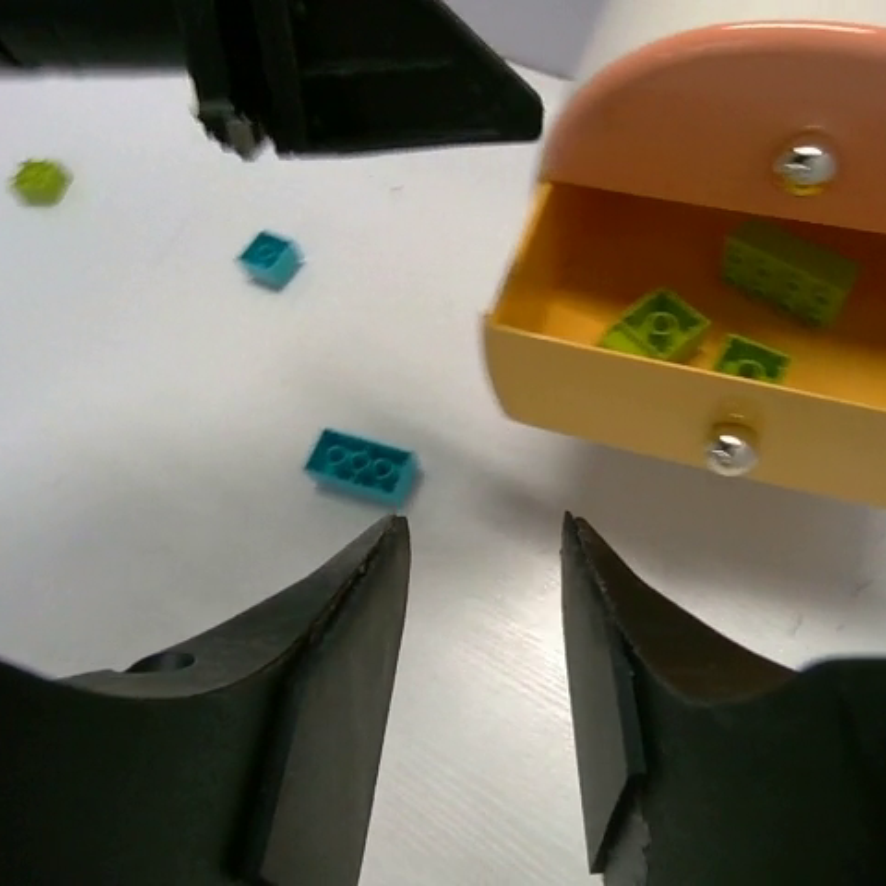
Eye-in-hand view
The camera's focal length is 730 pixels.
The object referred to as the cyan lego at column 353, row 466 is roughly 2.7 inches long.
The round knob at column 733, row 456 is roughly 0.8 inches across.
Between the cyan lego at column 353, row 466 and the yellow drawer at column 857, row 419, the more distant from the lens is the cyan lego.
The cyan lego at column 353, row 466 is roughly 1.4 inches across.
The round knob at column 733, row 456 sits 11.7 inches from the camera.
